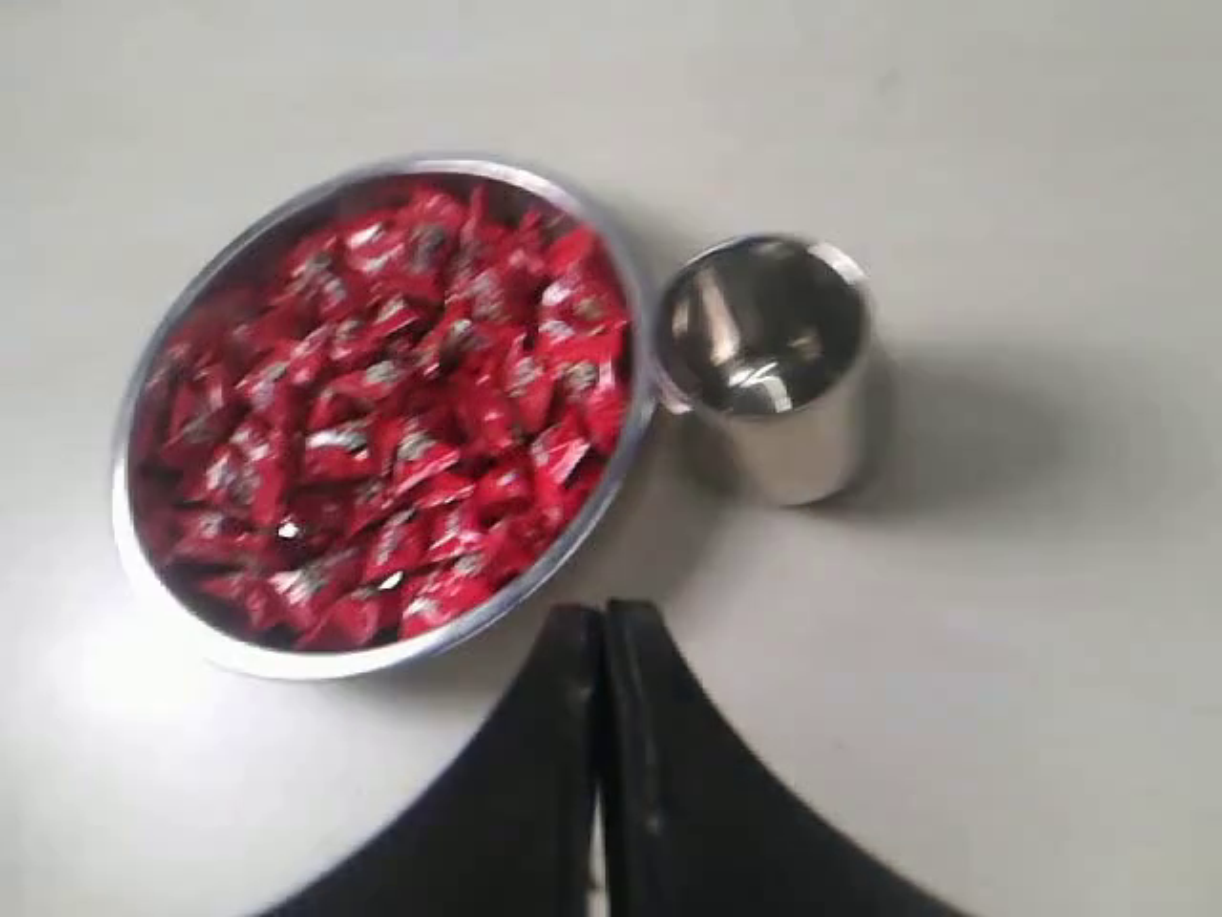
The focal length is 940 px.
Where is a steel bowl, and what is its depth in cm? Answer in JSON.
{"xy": [520, 186], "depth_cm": 39.5}
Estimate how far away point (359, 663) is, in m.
0.309
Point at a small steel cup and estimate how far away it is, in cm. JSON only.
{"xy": [766, 352], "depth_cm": 32.2}
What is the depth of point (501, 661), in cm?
33.5
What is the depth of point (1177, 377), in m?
0.311
